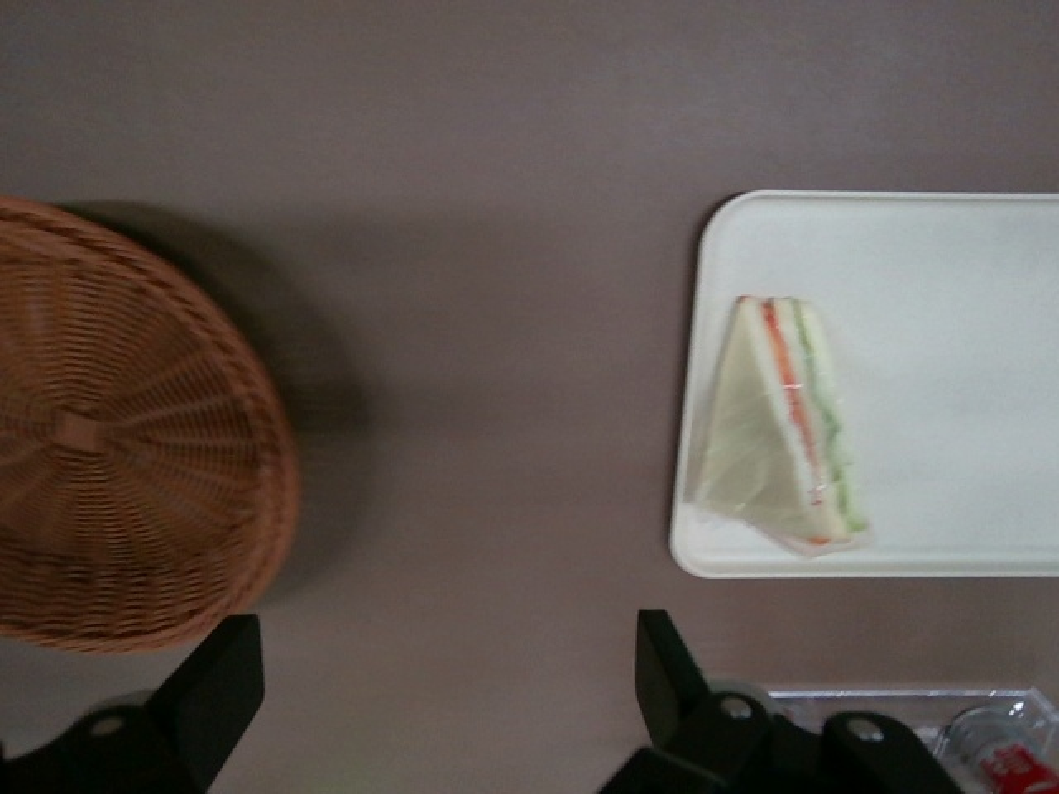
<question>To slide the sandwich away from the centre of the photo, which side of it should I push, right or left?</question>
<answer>left</answer>
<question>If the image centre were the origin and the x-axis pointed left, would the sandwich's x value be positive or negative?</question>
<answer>negative</answer>
